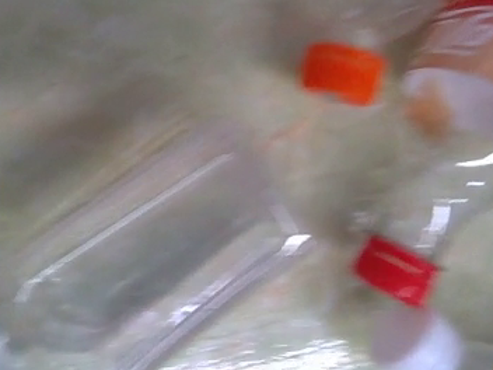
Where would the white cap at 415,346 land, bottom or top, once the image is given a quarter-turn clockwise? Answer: bottom
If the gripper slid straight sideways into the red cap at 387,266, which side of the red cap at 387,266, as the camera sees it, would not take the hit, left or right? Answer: right
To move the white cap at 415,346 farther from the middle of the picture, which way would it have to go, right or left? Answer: right
